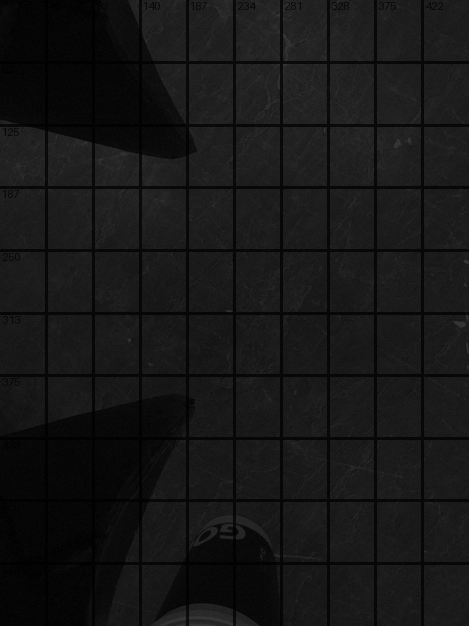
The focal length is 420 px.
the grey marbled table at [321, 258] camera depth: 11.6 inches
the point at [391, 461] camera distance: 12.2 inches
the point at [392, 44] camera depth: 10.4 inches
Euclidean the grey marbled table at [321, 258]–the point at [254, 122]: 4.2 inches
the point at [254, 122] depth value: 11.2 inches
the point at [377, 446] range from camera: 12.2 inches
